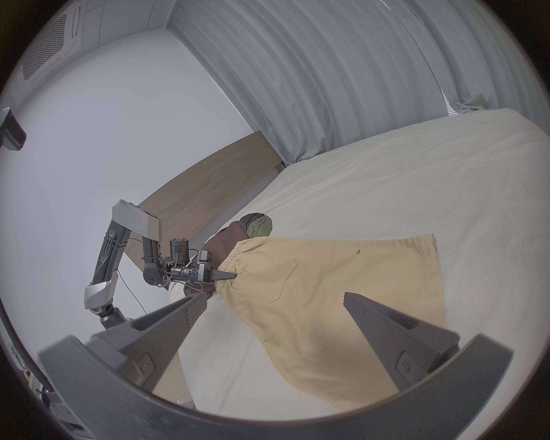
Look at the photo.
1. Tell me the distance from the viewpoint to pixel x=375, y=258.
22.3cm
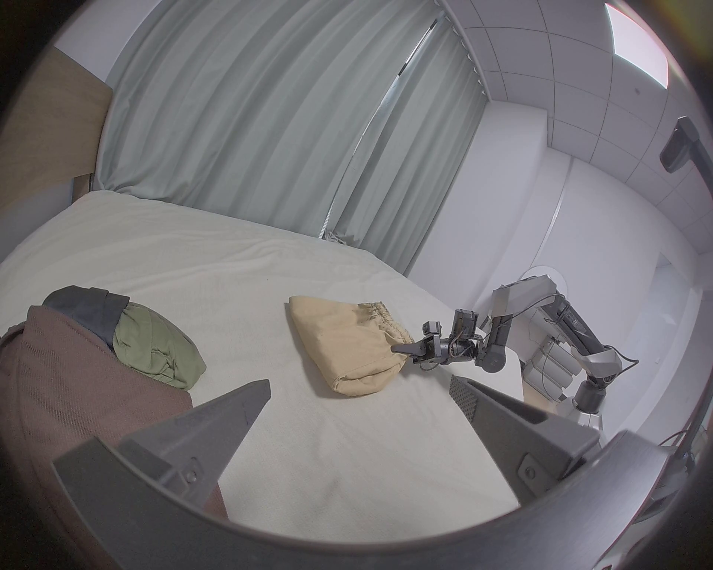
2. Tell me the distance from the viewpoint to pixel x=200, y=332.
25.0cm
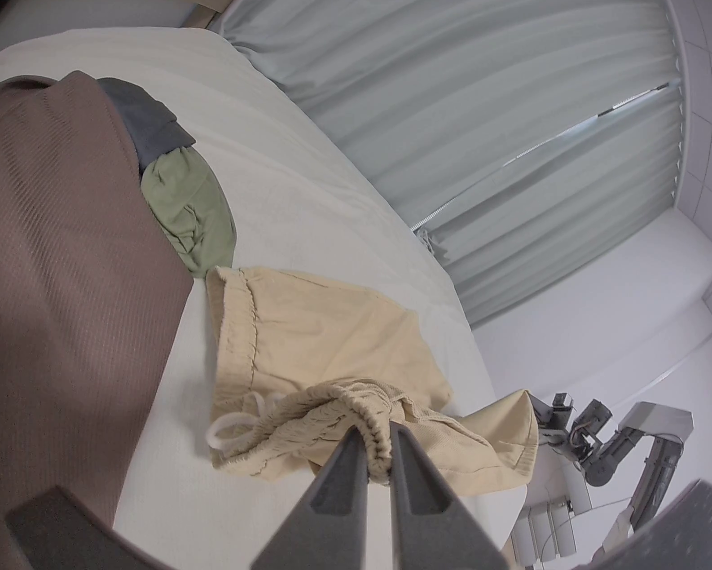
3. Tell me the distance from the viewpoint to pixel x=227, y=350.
15.8cm
